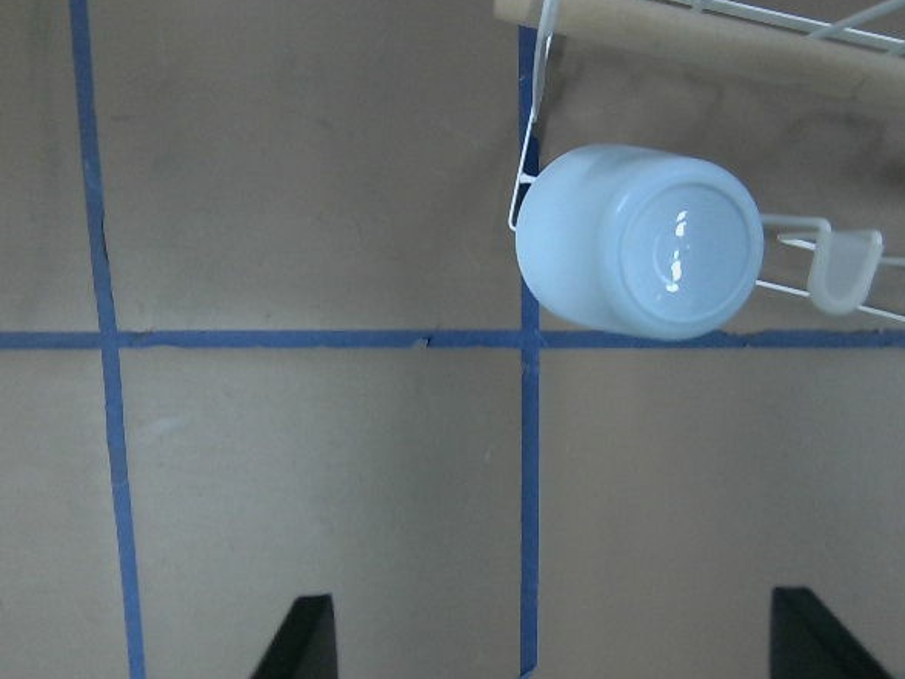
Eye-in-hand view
Query: How far is the IKEA cup beyond where the jaws currently end, along the gripper axis (metres)? Format: JSON
Result: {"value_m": 0.070}
Query: Operator check: the IKEA cup left or right of TCP? Format: JSON
Result: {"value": "right"}
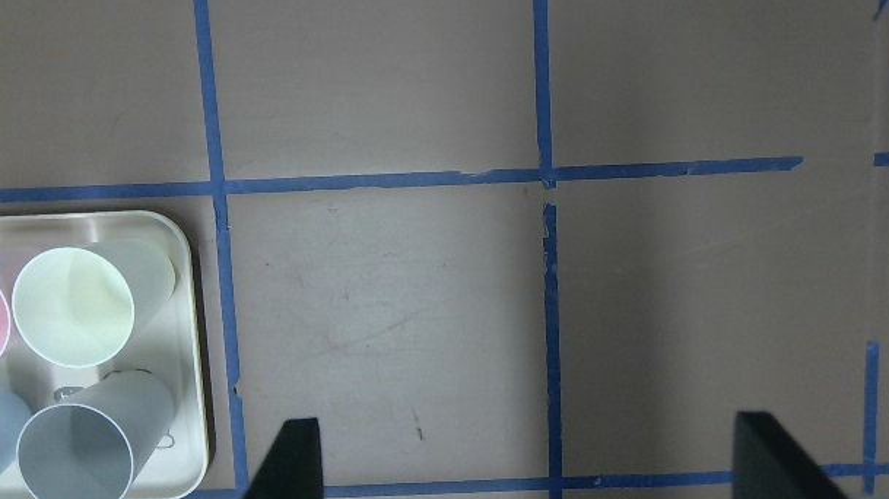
Query: How far is the IKEA cup near column 82, row 299 beyond where the jaws currently end, along the gripper axis (metres)? Format: JSON
Result: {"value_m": 0.310}
Query: Operator check: the IKEA cup near column 82, row 299 left or right of TCP? Format: JSON
Result: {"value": "left"}
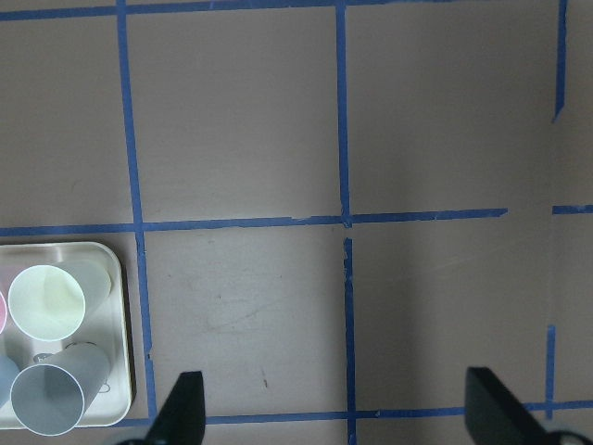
Query: How far is the IKEA cup near column 54, row 391 beyond where the jaws currently end, along the gripper axis (metres)? Format: JSON
Result: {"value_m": 0.286}
Query: Operator check: the IKEA cup near column 54, row 391 left or right of TCP? Format: JSON
Result: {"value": "left"}
